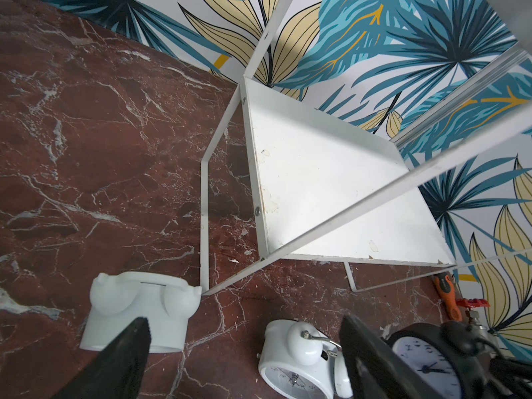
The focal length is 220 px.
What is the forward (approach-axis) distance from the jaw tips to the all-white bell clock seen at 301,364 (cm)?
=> 6.4 centimetres
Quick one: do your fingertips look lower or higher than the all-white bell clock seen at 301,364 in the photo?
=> higher
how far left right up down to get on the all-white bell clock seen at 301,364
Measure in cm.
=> right by 5.6 centimetres and down by 14.7 centimetres
